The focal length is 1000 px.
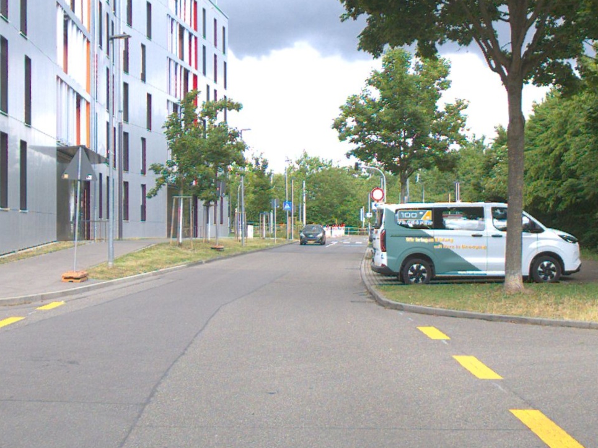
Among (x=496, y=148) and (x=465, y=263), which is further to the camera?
(x=496, y=148)

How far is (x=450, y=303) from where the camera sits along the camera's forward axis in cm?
1803

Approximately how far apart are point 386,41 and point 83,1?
2823 centimetres

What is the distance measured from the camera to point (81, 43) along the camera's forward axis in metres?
45.0

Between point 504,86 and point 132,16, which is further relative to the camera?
point 132,16

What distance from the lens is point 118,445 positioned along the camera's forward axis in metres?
7.14

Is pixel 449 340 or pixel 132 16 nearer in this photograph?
pixel 449 340

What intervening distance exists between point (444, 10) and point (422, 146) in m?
25.5

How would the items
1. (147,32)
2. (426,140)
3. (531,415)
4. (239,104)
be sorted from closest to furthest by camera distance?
1. (531,415)
2. (239,104)
3. (426,140)
4. (147,32)

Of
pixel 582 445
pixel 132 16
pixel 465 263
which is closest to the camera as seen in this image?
pixel 582 445

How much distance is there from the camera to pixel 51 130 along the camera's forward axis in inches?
1474

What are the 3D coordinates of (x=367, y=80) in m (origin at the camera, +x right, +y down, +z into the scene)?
(3.07, -6.15, 45.07)

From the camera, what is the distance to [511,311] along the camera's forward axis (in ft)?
53.3

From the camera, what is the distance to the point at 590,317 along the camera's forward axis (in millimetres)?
14947

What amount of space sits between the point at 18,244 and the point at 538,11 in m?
19.7

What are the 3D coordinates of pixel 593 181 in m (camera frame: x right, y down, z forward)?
(9.97, -1.38, 34.20)

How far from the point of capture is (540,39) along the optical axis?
822 inches

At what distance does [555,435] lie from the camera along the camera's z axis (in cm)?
739

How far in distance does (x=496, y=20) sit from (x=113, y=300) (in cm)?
982

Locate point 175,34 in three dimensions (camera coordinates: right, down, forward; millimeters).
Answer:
(-8732, -12793, 70434)

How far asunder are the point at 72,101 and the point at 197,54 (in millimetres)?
34946

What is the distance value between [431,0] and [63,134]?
23.4m

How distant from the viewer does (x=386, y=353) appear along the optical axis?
38.0ft
